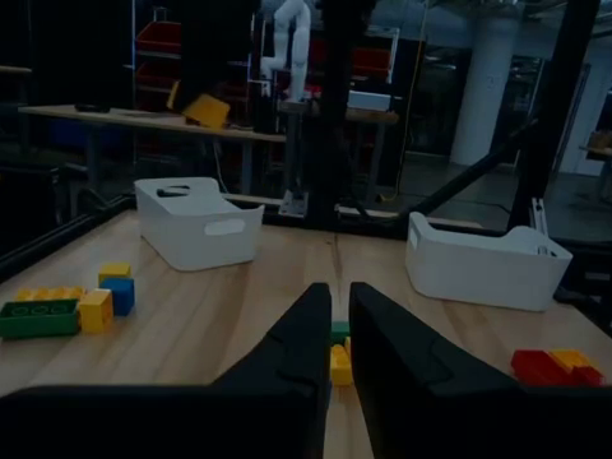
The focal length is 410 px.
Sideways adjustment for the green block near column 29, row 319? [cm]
left 26.2 cm
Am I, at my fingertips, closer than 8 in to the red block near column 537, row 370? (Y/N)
N
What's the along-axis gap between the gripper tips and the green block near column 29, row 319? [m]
0.225 m
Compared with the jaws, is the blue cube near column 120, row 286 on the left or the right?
left
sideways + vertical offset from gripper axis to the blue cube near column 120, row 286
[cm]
left 20.6 cm and down 14.3 cm
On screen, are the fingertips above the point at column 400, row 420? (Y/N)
Y
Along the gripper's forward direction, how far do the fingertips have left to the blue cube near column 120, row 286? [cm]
28.9 cm
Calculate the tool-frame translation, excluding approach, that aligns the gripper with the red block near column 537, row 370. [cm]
right 20.3 cm and down 19.3 cm
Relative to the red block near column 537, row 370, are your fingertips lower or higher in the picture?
higher
